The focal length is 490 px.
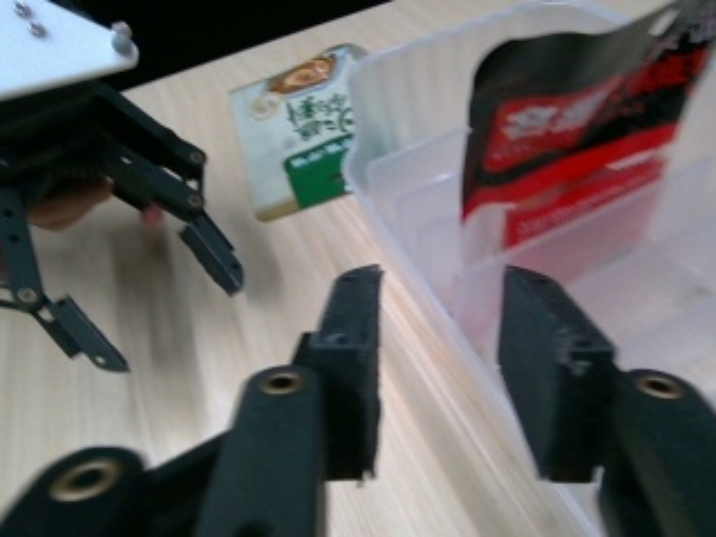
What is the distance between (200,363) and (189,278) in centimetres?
6.2

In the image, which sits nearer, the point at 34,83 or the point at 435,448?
the point at 34,83

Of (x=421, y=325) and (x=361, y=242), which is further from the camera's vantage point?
(x=361, y=242)

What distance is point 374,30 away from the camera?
46.6 cm

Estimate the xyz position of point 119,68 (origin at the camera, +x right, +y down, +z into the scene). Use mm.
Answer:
(-83, -70, 175)

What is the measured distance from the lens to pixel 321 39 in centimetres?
47.3

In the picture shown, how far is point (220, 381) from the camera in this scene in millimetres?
241

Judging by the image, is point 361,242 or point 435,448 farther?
point 361,242

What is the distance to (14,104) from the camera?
0.19 m

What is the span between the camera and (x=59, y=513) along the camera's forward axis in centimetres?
5.2

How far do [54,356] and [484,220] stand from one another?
0.780ft

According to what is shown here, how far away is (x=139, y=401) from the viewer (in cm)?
24.3

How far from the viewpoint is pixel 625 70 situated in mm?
141

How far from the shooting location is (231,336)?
258 millimetres

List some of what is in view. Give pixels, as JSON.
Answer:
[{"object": "clear bin", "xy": [634, 336]}]

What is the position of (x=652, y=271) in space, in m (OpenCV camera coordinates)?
(0.116, 0.001, 0.183)

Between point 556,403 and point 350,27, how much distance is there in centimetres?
48.3

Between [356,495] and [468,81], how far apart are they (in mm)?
212
